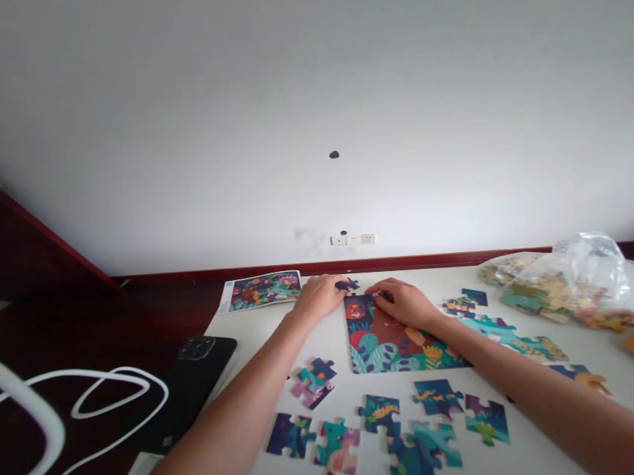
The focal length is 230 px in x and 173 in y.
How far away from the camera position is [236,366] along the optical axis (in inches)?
14.16

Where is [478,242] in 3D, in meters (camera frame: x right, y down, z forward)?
(1.003, 0.049, 1.394)

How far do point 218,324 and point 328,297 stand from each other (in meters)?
0.235

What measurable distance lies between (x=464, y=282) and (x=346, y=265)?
1.335 metres

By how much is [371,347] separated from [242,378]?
0.197m

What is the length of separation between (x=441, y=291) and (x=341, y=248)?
998mm

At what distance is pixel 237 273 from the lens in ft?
5.993

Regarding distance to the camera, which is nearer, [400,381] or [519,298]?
[400,381]

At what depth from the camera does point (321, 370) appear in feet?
1.096

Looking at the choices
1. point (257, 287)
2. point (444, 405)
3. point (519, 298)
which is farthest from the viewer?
point (257, 287)

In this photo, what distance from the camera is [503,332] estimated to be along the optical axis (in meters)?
0.352

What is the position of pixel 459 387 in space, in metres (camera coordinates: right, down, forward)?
(0.192, 0.268, 0.286)

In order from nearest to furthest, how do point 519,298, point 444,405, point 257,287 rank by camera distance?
point 444,405
point 519,298
point 257,287

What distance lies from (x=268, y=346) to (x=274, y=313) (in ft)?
0.460

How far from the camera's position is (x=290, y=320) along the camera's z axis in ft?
1.173

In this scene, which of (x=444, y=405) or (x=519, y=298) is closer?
(x=444, y=405)

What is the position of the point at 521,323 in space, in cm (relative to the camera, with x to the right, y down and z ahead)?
(34.6, 19.4, 36.2)

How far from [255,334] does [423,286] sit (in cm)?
35.4

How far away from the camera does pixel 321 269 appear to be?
70.19 inches

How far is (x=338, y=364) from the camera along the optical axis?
1.112 feet

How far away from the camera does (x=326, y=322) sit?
0.419m

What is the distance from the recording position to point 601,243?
0.342m
